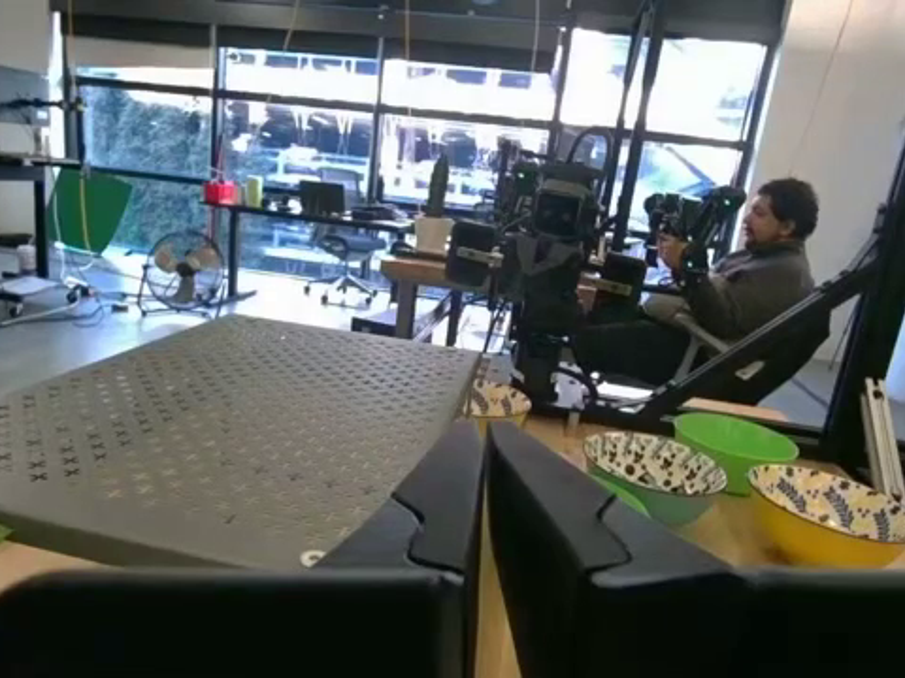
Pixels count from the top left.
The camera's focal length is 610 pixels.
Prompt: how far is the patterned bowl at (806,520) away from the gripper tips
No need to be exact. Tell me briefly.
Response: Measured at the fingertips, my distance to the patterned bowl at (806,520) is 45 centimetres.

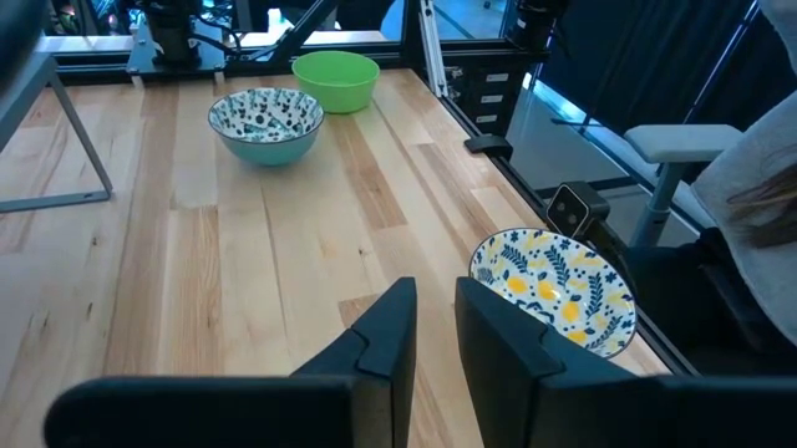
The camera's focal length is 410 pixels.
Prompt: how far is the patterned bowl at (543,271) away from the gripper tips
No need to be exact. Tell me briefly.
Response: Measured at the fingertips, my distance to the patterned bowl at (543,271) is 26 centimetres.

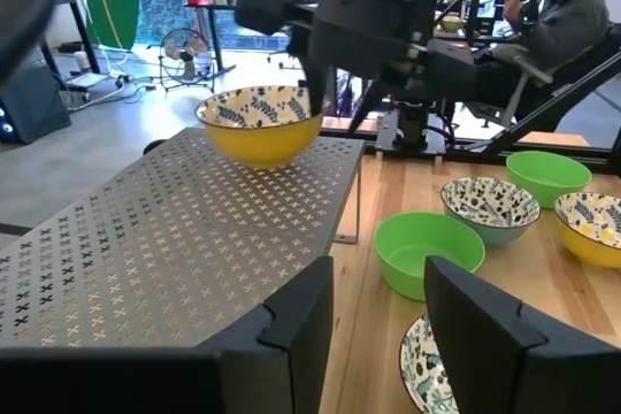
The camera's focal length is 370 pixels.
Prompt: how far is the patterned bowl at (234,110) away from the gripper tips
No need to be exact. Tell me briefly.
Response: Measured at the fingertips, my distance to the patterned bowl at (234,110) is 33 centimetres.

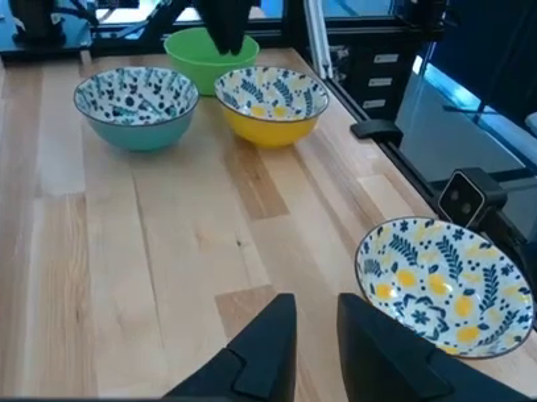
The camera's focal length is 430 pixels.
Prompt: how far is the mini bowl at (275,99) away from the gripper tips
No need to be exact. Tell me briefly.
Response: Measured at the fingertips, my distance to the mini bowl at (275,99) is 43 centimetres.

